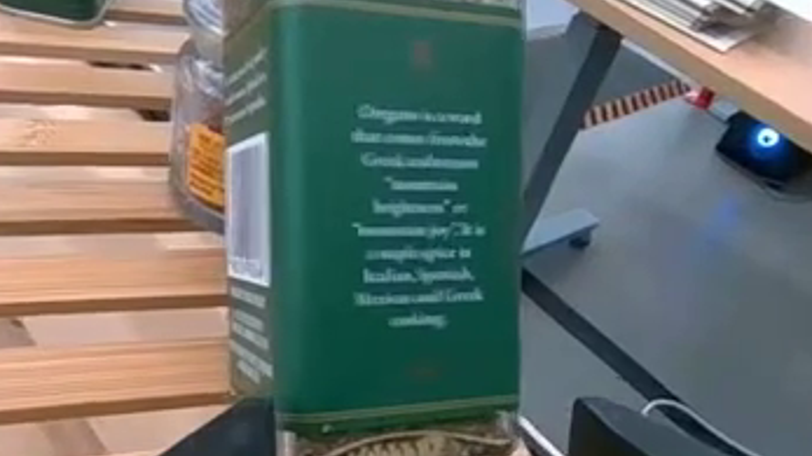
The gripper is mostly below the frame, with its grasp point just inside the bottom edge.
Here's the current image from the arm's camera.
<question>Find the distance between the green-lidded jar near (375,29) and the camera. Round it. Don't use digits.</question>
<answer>Eleven centimetres</answer>
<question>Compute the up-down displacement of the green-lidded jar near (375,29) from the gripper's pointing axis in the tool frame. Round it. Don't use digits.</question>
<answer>Up: six centimetres</answer>
